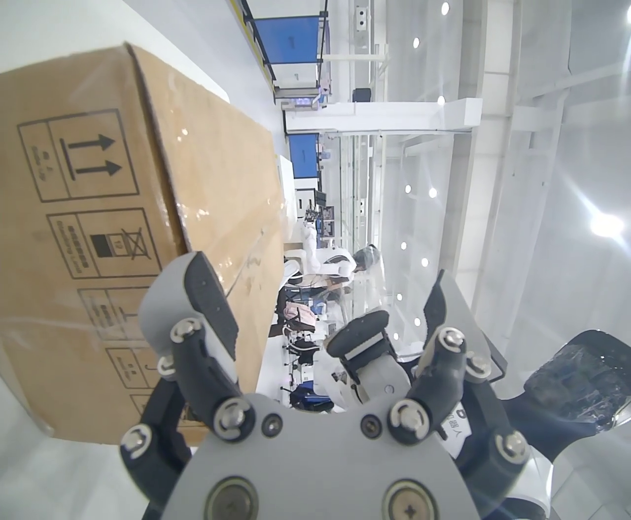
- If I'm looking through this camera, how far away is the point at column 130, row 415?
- 14.9 cm.
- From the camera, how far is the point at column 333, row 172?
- 886.9 cm.
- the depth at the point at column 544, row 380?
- 44.9 cm.
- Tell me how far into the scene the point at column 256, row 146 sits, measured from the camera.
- 25.1 cm.
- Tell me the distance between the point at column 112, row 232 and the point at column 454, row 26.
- 958.3 cm.
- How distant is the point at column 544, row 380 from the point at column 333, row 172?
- 914.9 cm.
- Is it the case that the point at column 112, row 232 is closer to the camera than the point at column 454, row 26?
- Yes.
